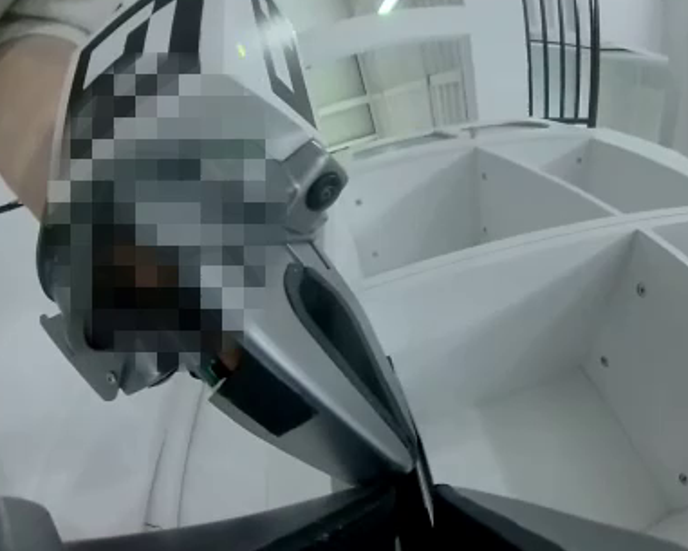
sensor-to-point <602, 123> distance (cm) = 211.6
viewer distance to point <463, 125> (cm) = 76.1
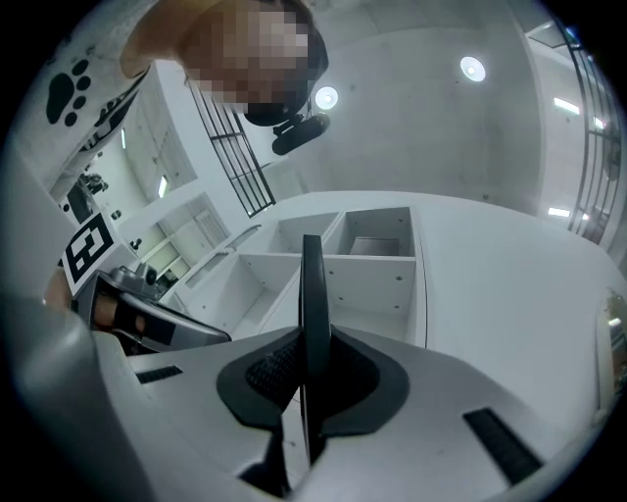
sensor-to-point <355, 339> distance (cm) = 8.0
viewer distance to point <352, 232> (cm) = 66.0
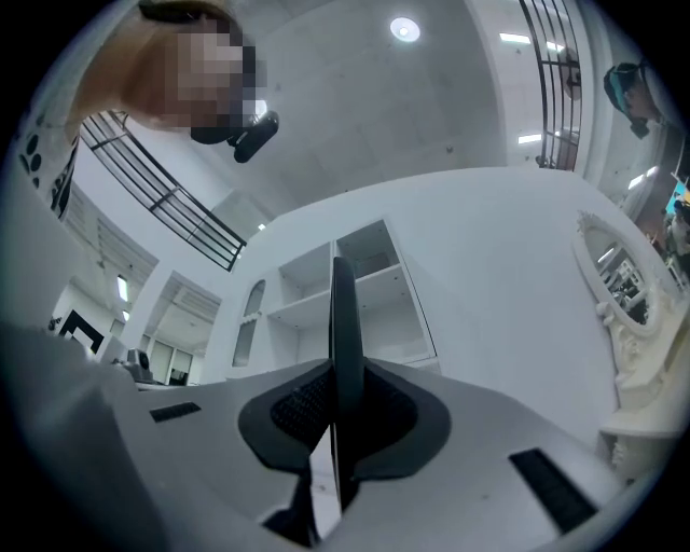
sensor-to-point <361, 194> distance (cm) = 152.5
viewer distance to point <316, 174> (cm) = 290.9
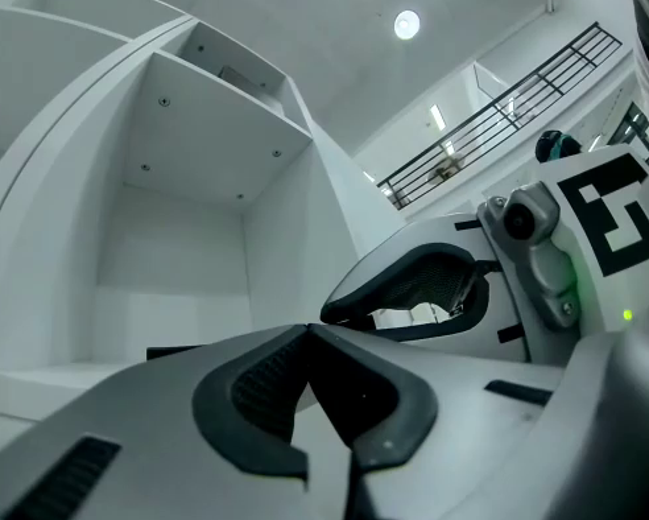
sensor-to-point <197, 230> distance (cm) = 33.1
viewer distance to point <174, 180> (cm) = 25.9
